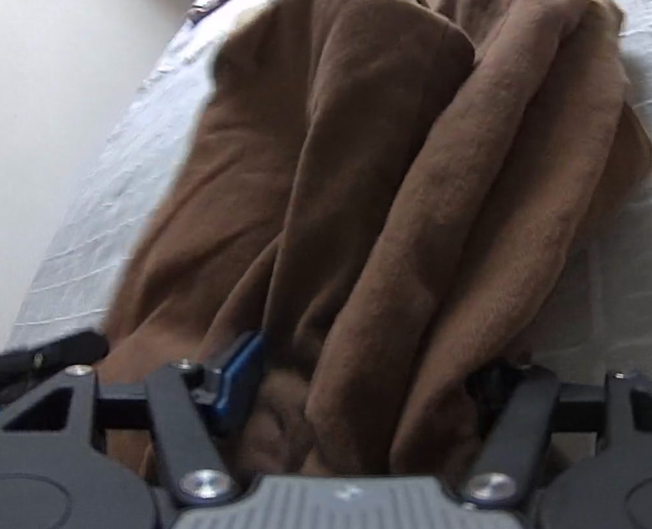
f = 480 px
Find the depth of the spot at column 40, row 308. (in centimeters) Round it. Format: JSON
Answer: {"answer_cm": 72}
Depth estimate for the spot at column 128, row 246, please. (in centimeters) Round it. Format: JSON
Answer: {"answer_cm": 58}
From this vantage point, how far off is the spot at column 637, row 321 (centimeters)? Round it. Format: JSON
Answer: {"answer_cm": 16}
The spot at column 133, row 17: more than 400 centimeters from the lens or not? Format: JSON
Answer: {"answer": false}
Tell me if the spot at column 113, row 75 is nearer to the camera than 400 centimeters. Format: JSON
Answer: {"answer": true}
